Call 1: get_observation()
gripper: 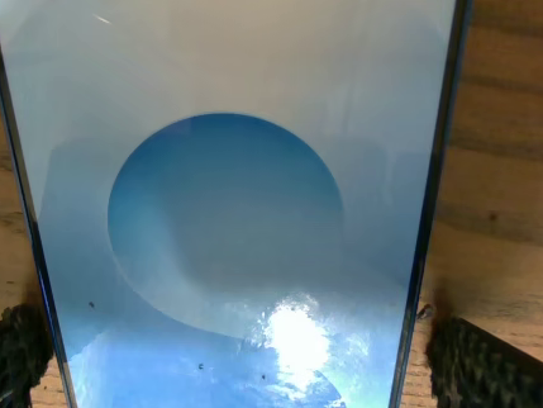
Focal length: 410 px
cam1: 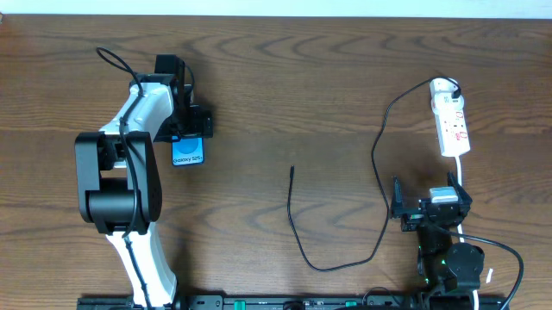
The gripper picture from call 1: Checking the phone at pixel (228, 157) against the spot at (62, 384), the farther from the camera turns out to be the spot at (62, 384).
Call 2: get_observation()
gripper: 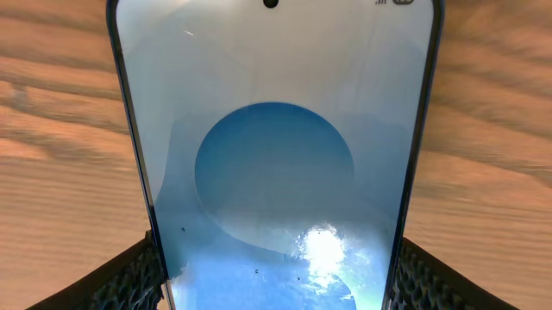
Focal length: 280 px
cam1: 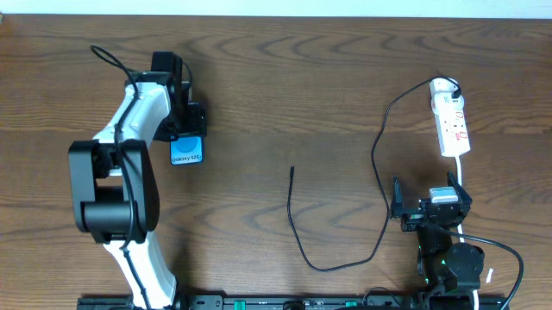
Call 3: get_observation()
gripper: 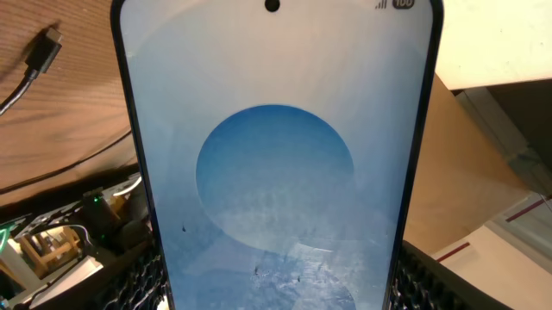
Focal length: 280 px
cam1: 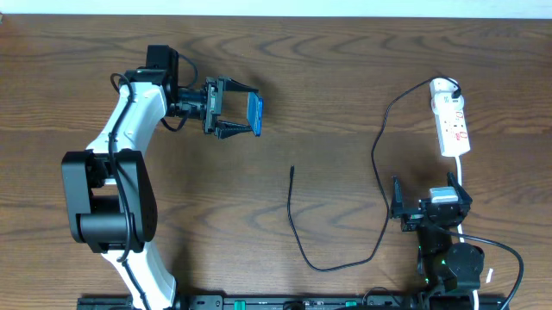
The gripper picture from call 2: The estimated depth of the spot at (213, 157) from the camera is 7.4 centimeters.
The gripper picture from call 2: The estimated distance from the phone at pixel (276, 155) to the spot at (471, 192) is 8.8 centimeters.
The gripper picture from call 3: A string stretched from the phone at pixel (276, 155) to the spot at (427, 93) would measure 4.0 centimeters.
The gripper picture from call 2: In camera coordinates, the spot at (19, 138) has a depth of 10.4 centimeters.
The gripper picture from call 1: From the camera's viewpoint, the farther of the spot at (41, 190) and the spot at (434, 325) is the spot at (434, 325).
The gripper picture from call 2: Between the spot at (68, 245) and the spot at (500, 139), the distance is 18.1 centimeters.
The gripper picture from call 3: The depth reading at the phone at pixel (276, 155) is 7.3 centimeters.
